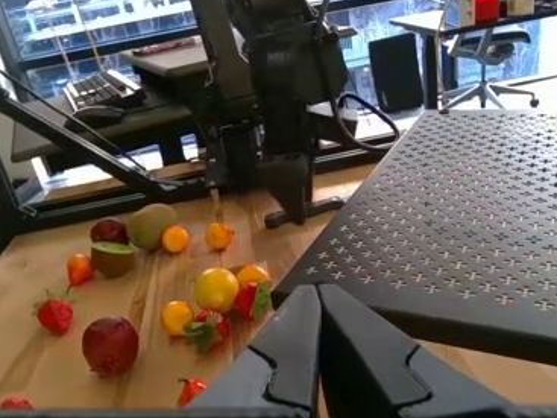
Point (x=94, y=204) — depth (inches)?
The camera is 29.6in from point (x=94, y=204).
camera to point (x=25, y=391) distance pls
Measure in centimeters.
Around 41.7cm.
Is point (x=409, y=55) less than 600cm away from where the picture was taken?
yes
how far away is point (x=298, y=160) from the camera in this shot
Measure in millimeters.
510mm or so.
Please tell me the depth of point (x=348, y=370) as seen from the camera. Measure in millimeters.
I'd estimate 77mm.
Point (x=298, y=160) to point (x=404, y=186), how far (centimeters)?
My estimate is 18.8cm.
